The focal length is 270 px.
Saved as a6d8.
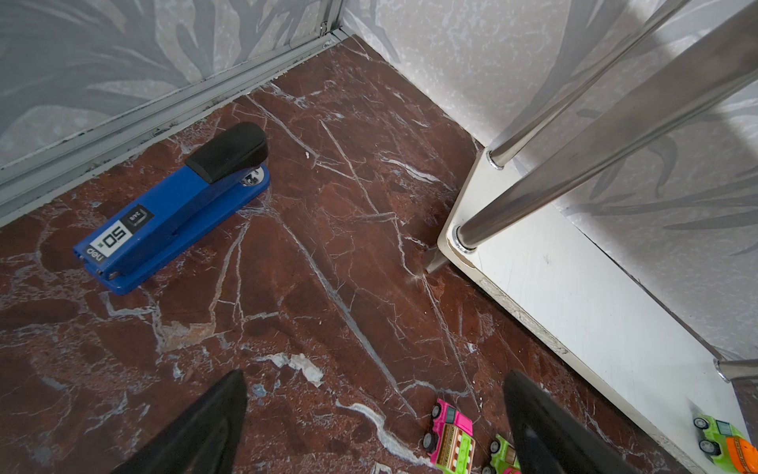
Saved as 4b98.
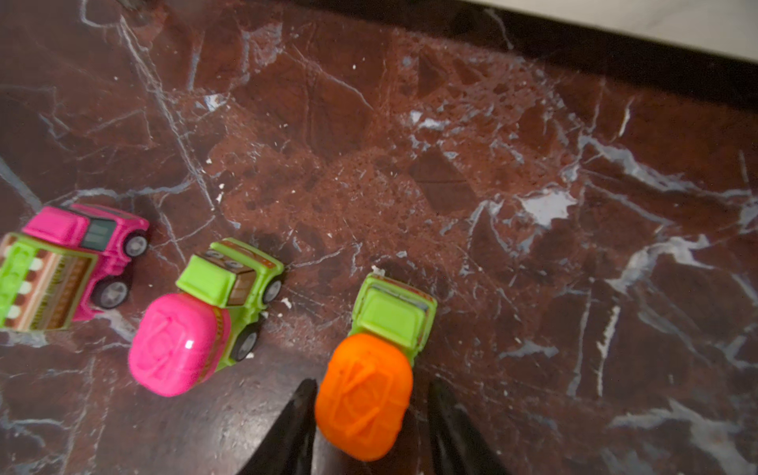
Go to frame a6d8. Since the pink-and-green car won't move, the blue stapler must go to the right in the image to meet it.
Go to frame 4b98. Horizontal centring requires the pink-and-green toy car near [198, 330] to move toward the right.
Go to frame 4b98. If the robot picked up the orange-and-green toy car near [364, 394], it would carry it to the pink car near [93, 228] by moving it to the left in the frame.
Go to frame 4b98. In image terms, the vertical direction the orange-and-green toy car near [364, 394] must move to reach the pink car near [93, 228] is up.
